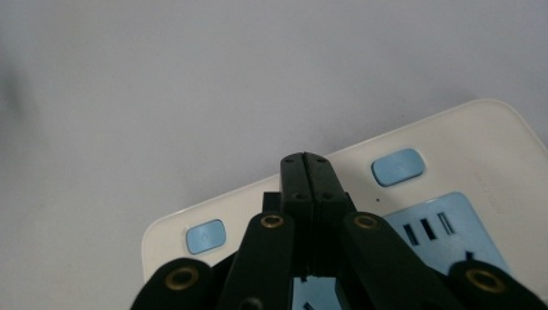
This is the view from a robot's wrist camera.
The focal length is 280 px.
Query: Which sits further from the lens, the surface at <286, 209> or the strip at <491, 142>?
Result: The strip at <491, 142>
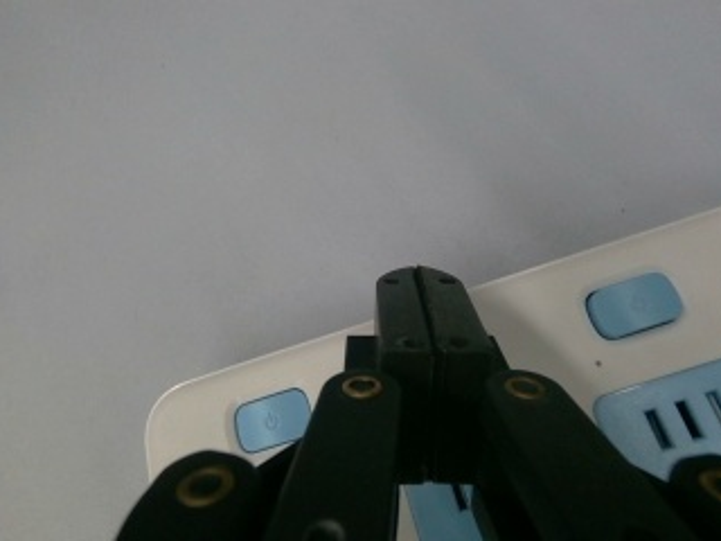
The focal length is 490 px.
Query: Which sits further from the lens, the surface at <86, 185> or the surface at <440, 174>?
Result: The surface at <86, 185>
